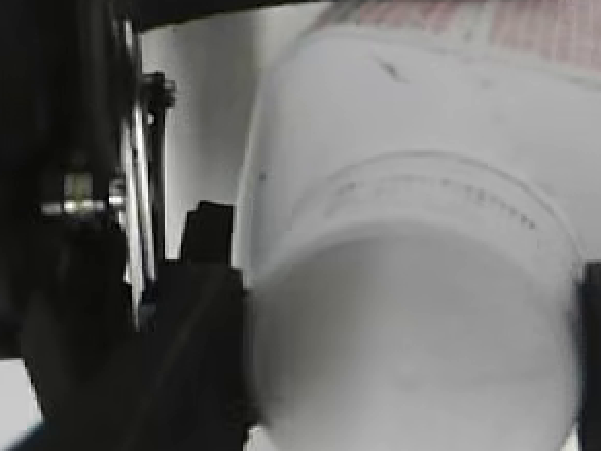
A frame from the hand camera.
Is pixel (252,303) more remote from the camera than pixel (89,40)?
No

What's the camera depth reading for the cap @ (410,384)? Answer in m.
About 0.108 m

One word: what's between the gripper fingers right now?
Lid

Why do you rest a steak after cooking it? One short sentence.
Resting lets the juices redistribute so less runs out when you cut it.

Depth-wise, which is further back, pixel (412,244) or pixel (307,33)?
Pixel (307,33)

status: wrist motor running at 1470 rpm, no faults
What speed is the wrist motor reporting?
The wrist motor is reporting 1470 rpm.

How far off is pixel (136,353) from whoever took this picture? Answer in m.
About 0.100 m

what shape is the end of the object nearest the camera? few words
Round, like a disc

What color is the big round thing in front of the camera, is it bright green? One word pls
White

